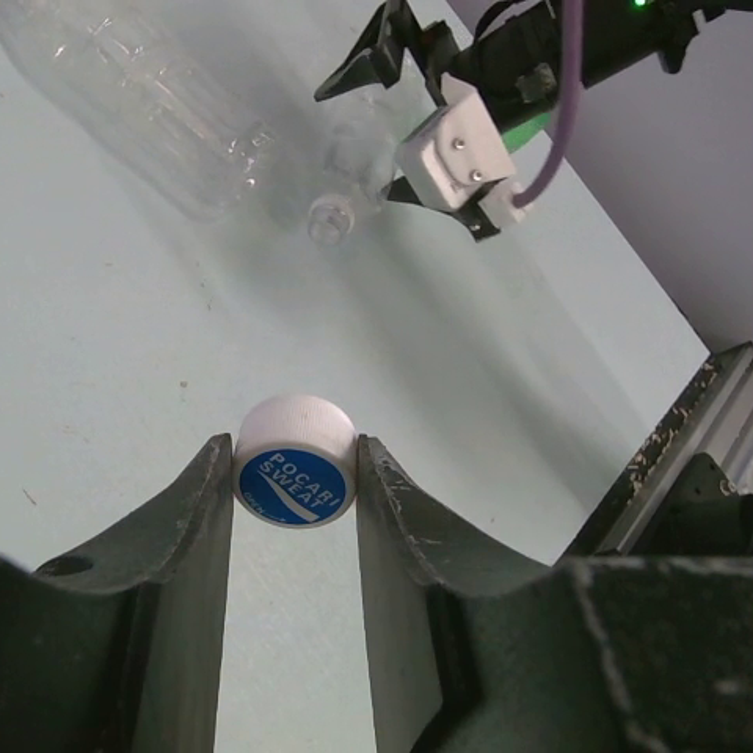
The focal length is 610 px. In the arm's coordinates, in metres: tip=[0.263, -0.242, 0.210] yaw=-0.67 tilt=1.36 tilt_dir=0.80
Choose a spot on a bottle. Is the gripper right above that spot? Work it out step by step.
Bottle: pixel (96, 55)
Where the gripper would land: (297, 453)
Error right in the picture: about -0.070 m
Error up in the picture: about 0.336 m
Picture right, in the arm's axes = (cos(yaw), sin(yaw)) = (cos(-0.67), sin(-0.67)) = (0.784, -0.621)
Picture up, in the arm's axes = (-sin(yaw), cos(yaw)) = (0.621, 0.784)
Move = error right * picture right + error up * picture up = -0.070 * (0.784, -0.621) + 0.336 * (0.621, 0.784) = (0.154, 0.307) m
New position = tip + move = (0.263, -0.242) + (0.154, 0.307) = (0.417, 0.065) m
Distance to move = sqrt(0.154^2 + 0.307^2) = 0.343 m
Lined up (within 0.02 m)? 0.343 >= 0.02, so no
